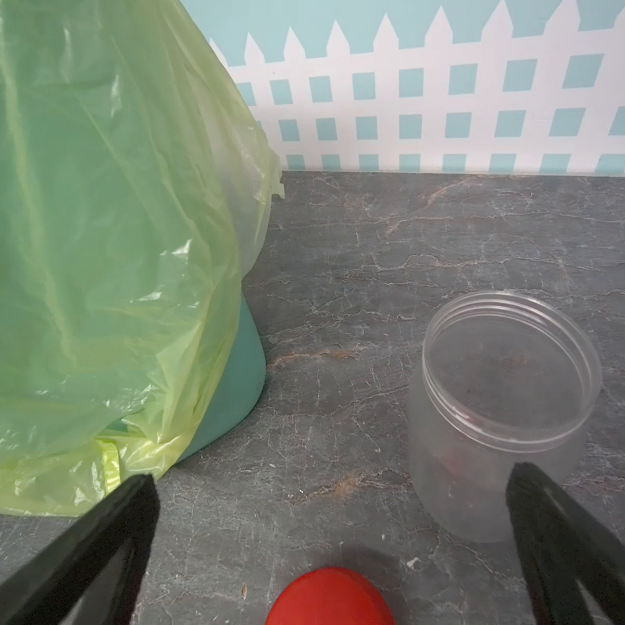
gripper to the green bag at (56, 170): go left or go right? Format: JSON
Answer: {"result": "left"}
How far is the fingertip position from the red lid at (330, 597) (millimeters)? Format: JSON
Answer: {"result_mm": 119}
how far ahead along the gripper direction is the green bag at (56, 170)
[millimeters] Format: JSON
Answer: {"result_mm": 43}
